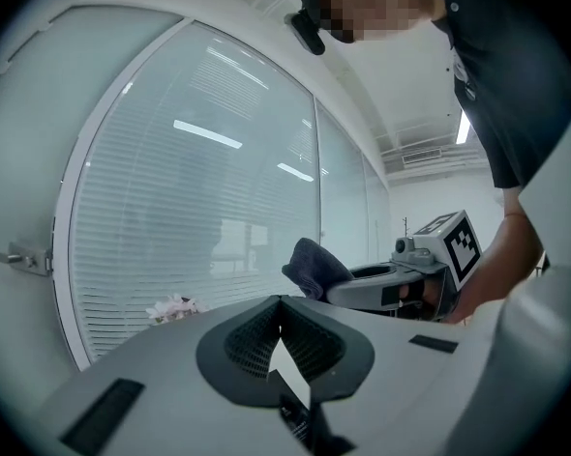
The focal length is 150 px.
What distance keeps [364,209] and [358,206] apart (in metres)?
0.18

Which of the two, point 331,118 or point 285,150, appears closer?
point 285,150

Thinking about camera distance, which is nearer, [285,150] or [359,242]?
[285,150]

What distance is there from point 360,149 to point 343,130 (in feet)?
1.58

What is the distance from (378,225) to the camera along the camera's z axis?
73.27 inches

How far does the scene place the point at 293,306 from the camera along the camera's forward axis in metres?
0.09

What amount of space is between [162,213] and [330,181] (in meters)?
0.98

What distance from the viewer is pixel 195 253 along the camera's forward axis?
1.335ft

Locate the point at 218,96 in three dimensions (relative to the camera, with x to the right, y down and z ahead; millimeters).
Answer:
(-275, -554, 445)

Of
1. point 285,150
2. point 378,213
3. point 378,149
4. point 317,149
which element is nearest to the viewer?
point 285,150

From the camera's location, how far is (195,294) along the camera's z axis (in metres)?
0.40

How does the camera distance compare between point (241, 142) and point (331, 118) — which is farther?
point (331, 118)

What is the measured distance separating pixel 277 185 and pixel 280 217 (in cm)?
15.3

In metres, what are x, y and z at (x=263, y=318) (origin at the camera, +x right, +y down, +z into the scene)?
(-0.013, 0.055, 0.080)

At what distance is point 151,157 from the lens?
0.31m

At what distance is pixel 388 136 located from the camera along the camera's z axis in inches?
86.73

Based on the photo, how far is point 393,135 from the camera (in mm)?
2145

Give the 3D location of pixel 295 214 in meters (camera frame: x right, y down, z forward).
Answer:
(0.051, -0.065, 0.727)

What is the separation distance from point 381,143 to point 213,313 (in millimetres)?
3546

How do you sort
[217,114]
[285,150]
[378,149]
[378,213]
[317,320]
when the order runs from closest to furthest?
1. [317,320]
2. [217,114]
3. [285,150]
4. [378,213]
5. [378,149]

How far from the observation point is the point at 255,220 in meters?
0.57

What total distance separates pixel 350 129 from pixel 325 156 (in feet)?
3.14

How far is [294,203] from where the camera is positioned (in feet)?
2.39
